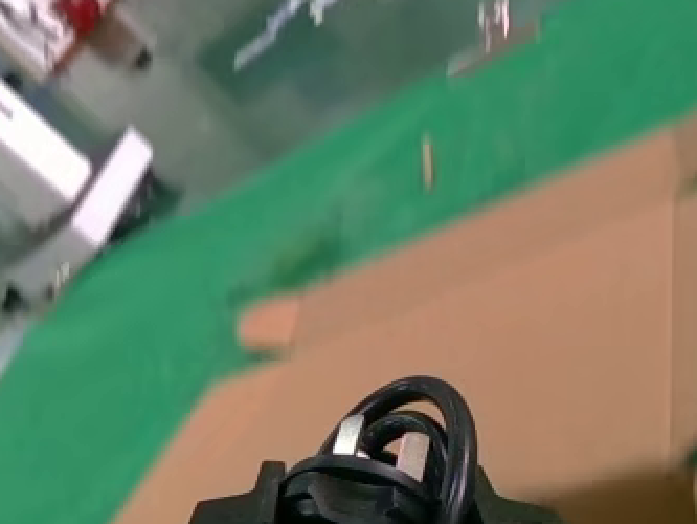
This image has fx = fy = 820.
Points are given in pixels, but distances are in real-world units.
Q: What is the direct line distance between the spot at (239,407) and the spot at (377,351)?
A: 0.088 m
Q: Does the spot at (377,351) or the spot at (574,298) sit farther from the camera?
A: the spot at (377,351)
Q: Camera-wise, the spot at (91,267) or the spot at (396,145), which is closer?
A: the spot at (396,145)
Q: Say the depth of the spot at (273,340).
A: 0.501 m
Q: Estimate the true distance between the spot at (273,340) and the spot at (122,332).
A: 0.226 m
